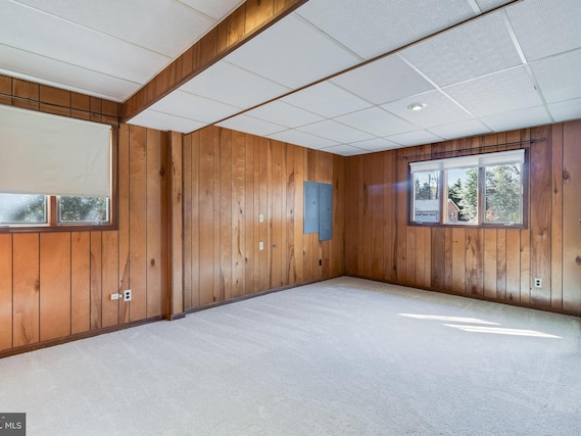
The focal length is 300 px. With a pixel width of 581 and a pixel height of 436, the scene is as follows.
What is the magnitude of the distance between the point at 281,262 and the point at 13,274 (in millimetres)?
3475

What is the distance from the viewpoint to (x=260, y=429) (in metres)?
1.84

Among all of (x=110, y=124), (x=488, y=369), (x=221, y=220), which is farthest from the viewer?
(x=221, y=220)

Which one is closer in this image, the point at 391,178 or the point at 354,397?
the point at 354,397

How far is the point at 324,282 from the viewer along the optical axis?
19.1 feet

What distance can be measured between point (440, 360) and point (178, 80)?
3.31 metres

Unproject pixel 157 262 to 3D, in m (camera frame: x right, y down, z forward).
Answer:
(-1.68, 0.57, 3.76)

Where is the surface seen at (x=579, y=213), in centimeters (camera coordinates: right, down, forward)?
(370, -5, 398)

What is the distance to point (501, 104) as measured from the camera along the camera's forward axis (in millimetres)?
3398

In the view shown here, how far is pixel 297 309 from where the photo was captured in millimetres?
4138

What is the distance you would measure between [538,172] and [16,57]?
19.7 feet

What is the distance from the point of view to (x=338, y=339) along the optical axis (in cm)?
317

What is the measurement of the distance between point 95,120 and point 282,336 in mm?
3093

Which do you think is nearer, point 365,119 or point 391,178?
point 365,119

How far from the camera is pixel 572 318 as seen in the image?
3937 mm

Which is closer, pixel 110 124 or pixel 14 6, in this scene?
pixel 14 6

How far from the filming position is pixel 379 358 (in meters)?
2.76

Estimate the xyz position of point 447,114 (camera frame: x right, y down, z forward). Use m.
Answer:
(1.90, -1.25, 3.70)

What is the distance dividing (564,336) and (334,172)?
13.8ft

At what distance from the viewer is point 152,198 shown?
3.71 metres

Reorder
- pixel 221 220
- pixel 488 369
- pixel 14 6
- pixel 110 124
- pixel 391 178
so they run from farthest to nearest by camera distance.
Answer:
pixel 391 178
pixel 221 220
pixel 110 124
pixel 488 369
pixel 14 6

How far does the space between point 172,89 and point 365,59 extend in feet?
5.23

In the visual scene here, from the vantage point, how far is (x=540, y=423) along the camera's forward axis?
6.34 ft
